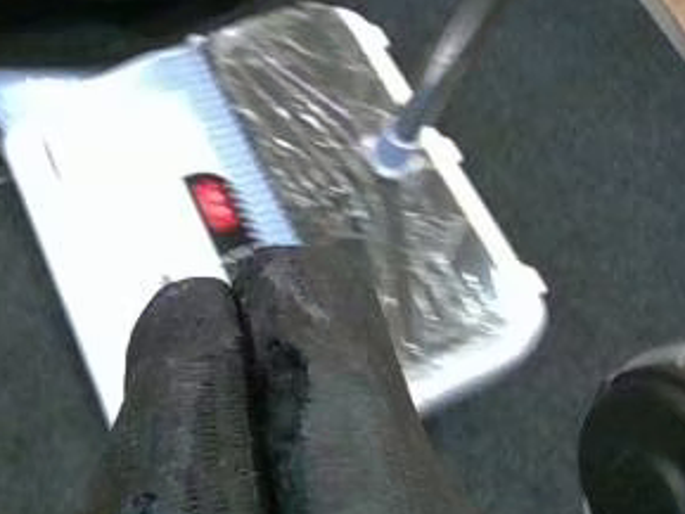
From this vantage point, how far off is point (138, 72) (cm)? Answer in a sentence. Point (138, 72) sits 58.3 cm from the camera.
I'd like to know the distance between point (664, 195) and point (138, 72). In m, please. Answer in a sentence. The distance separating point (664, 195) and point (138, 72) is roughly 0.432 m.
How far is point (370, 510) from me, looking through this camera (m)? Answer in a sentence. Point (370, 510) appears at a camera distance of 0.066 m.
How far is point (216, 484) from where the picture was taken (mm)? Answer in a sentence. Point (216, 484) appears at a camera distance of 68 mm.
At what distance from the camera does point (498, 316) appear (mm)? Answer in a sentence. Point (498, 316) sits 539 mm from the camera.
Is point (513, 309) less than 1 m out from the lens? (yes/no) Yes
